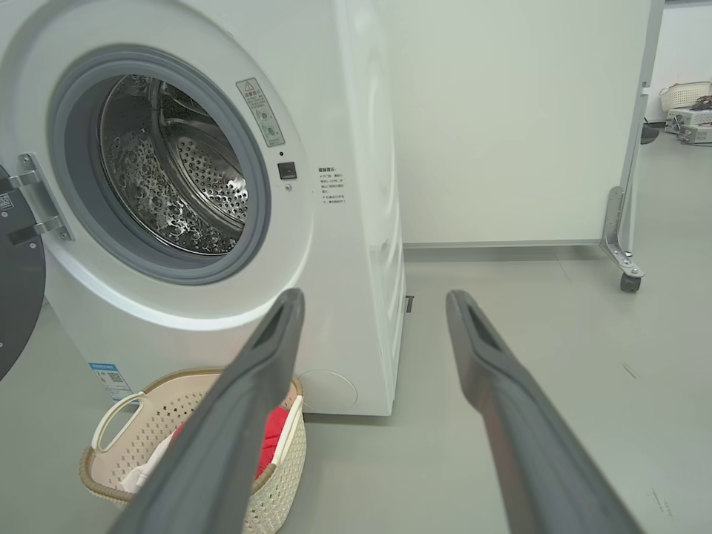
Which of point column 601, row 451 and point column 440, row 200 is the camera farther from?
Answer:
point column 440, row 200
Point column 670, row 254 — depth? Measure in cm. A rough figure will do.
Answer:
108 centimetres
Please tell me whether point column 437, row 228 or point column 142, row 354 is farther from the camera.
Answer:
point column 437, row 228
